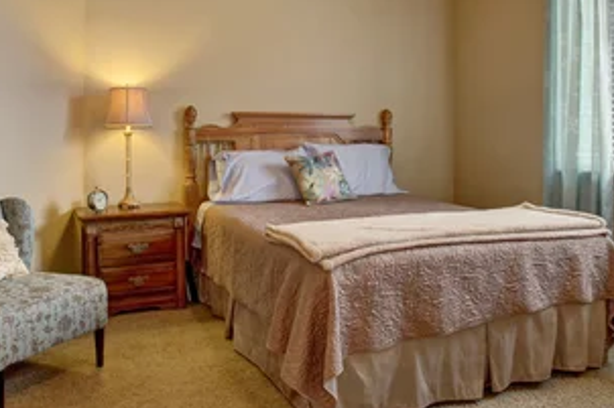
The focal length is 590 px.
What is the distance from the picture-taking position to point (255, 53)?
4.34 meters

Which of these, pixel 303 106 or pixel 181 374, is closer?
pixel 181 374

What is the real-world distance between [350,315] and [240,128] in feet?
7.60

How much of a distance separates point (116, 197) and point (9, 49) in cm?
119

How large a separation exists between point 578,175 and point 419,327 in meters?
1.93

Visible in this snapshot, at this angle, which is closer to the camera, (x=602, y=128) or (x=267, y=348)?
(x=267, y=348)

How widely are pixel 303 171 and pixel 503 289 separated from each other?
5.46 feet

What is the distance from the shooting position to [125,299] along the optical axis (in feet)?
12.2

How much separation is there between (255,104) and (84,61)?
48.4 inches

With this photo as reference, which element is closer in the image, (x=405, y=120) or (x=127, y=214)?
(x=127, y=214)

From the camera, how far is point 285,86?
447 cm

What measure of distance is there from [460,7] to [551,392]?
11.0ft

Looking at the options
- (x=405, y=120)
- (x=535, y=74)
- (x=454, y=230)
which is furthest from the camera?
(x=405, y=120)

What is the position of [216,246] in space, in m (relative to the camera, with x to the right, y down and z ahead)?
(-0.53, 0.23, 3.50)

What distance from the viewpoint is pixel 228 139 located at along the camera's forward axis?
4.27 metres

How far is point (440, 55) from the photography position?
16.4ft

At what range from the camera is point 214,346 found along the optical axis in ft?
10.6

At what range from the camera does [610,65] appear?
360 cm

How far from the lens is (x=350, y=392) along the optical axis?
238 centimetres

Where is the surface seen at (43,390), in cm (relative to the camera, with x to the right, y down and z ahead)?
(-114, 80, 270)

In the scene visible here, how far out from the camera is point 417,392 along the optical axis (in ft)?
8.17

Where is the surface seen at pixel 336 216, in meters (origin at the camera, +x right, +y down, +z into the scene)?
(0.17, 0.06, 3.46)

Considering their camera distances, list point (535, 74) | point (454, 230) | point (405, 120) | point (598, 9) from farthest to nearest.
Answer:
point (405, 120), point (535, 74), point (598, 9), point (454, 230)
